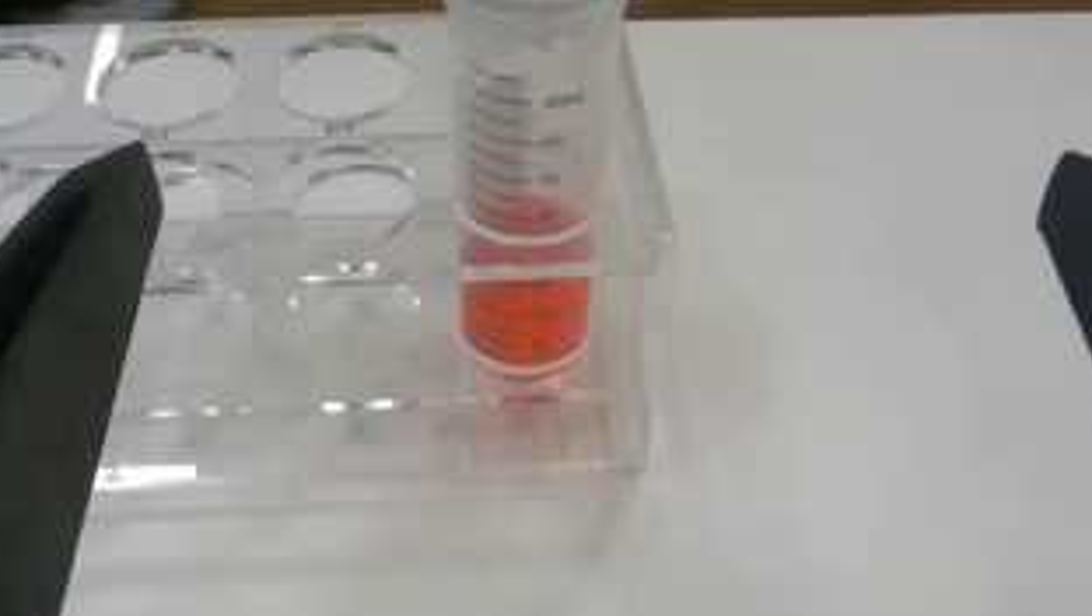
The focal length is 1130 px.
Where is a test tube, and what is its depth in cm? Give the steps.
Position in the image: (537, 64)
Opposite edges: (456, 140), (607, 140)
Size in pixels = 607 − 456 = 151 px
Actual size ≈ 2.6 cm
Depth = focal length × actual size / size in pixels = 1130 × 2.6 / 151 = 19.5 cm
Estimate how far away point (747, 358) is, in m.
0.28
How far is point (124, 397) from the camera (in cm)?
26.1
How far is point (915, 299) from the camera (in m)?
0.29
